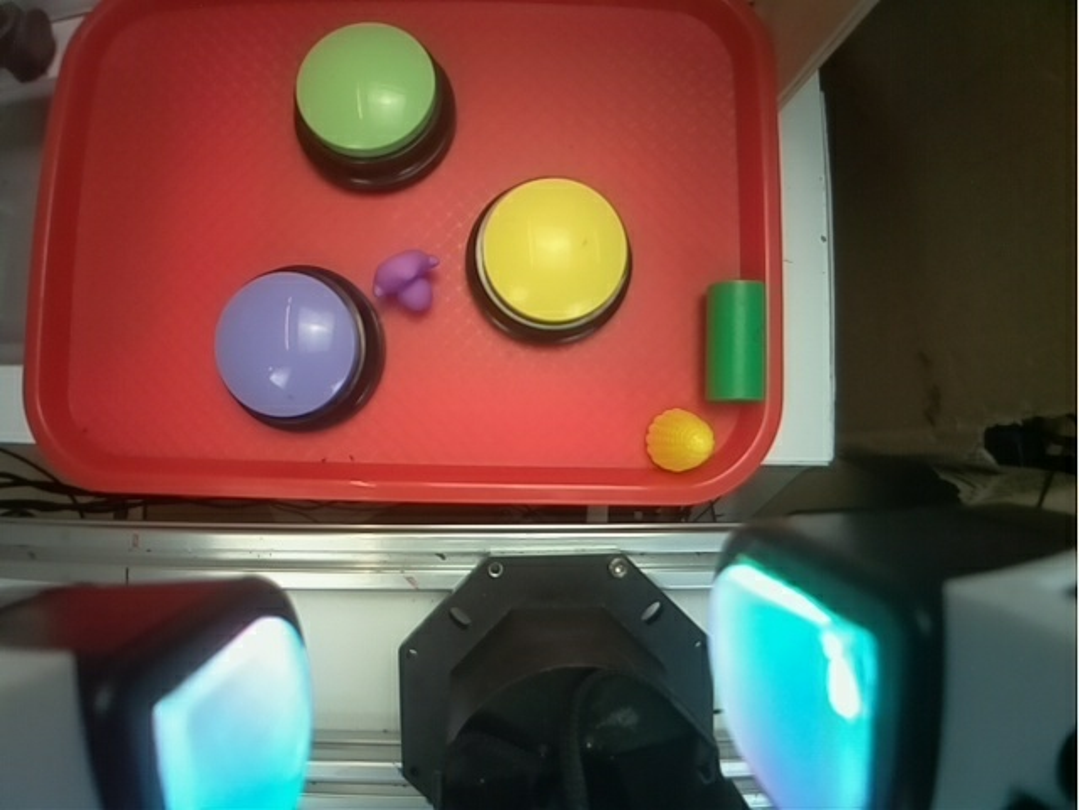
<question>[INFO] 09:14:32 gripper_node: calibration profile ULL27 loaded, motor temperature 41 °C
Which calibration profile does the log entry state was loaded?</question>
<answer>The log entry states that calibration profile ULL27 was loaded.</answer>
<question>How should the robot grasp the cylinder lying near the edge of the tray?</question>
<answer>Across its narrow width</answer>
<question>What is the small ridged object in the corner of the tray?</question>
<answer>A toy seashell</answer>
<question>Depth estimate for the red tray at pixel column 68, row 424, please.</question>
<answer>28.4 centimeters</answer>
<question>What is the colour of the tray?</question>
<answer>Red</answer>
